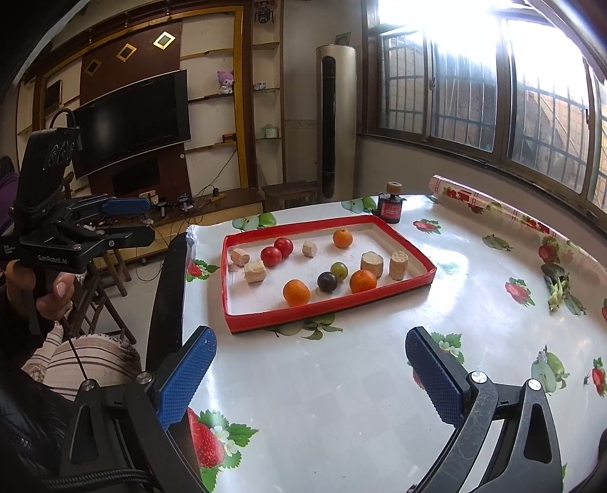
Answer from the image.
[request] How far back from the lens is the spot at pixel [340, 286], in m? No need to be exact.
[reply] 0.32 m
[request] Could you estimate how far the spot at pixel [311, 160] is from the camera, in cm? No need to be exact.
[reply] 216 cm
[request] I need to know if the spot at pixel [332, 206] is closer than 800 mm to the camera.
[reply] Yes
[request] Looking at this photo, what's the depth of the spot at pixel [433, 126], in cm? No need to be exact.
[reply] 141 cm
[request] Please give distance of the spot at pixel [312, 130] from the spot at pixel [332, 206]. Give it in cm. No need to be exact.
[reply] 186 cm
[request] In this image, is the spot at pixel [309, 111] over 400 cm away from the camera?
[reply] No
